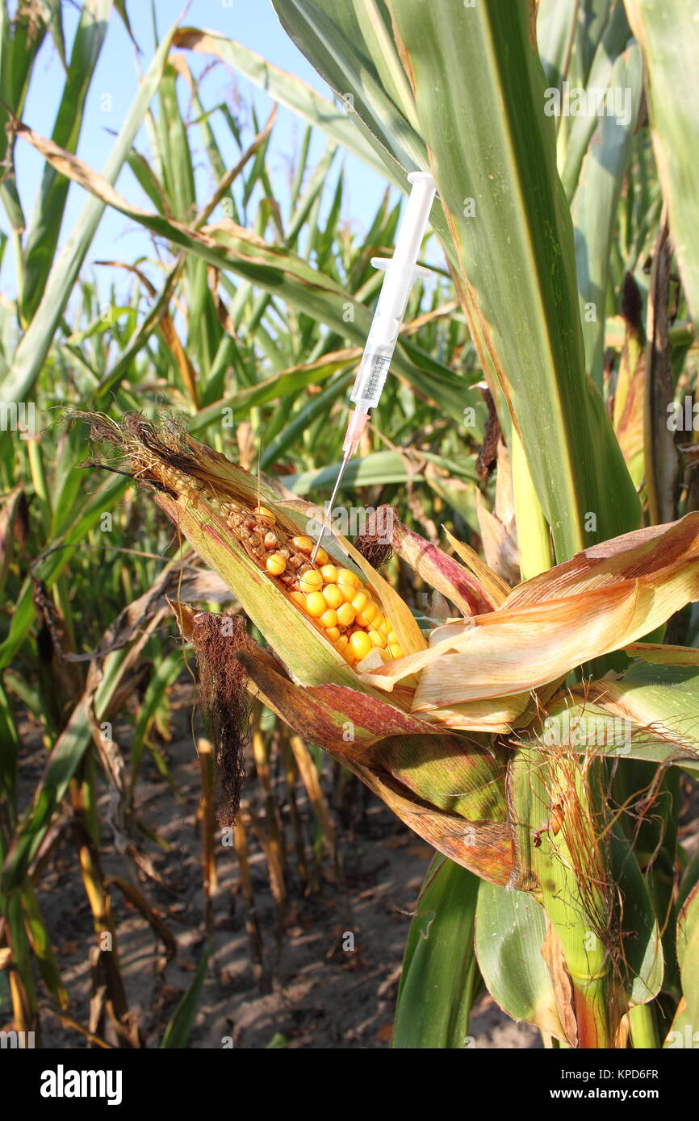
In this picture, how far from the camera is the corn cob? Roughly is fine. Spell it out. sixteen inches
